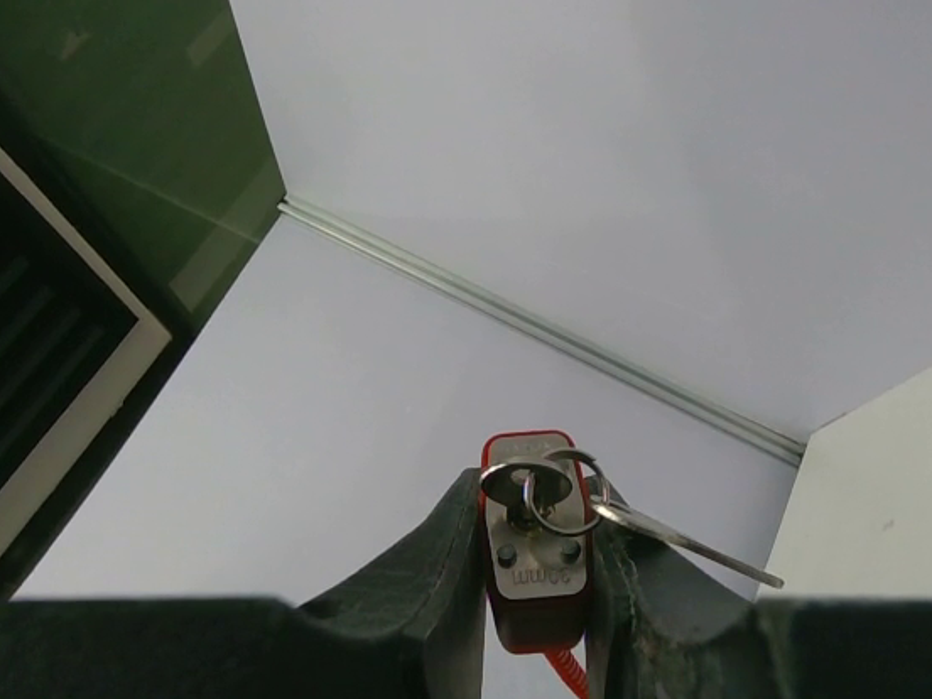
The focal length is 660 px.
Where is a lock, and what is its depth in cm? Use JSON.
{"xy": [541, 574], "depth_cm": 11.1}
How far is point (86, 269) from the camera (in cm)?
204.5
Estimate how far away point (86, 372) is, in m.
2.238
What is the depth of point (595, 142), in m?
0.677
